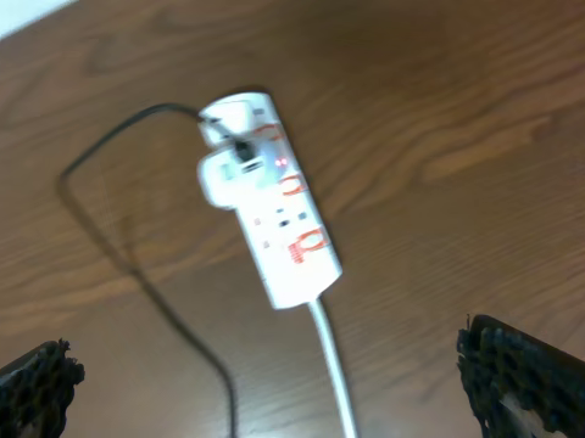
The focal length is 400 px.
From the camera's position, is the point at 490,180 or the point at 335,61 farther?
the point at 335,61

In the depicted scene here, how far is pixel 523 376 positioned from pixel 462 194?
321 mm

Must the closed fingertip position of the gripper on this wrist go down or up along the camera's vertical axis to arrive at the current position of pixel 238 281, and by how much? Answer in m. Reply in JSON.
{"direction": "down", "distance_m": 0.027}

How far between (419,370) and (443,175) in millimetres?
174

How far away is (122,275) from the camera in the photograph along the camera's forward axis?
1.294 ft

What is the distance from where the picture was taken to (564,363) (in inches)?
2.78

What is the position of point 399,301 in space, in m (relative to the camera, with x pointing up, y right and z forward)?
(-0.074, 0.094, 0.366)

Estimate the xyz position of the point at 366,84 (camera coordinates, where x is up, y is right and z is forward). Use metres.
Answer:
(0.131, 0.070, 0.392)

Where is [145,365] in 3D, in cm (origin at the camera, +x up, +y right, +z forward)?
(-14.7, -14.7, 38.1)

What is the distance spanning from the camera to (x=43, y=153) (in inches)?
16.51

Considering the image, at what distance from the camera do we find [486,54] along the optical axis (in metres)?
0.384

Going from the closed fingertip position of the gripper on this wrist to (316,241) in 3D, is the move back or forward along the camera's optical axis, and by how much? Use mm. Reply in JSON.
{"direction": "forward", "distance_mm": 263}

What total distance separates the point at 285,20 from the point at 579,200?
318mm

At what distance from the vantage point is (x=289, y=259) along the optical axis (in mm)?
353

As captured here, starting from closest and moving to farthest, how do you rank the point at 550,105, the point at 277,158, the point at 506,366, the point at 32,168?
the point at 506,366
the point at 277,158
the point at 550,105
the point at 32,168

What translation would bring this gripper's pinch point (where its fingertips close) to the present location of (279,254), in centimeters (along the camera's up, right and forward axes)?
(0.2, -0.2, 26.1)

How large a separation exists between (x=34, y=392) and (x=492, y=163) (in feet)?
1.259

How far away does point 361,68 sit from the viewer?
0.395 m

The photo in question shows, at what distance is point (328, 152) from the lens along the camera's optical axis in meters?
0.388

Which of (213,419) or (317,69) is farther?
(317,69)

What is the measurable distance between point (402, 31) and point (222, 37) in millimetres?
182

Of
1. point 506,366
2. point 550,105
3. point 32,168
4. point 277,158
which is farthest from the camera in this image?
point 32,168

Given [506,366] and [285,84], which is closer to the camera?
[506,366]

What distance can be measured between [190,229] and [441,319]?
0.247m

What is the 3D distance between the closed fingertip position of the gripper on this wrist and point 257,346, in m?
0.293

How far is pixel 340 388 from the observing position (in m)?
0.359

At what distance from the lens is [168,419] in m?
0.374
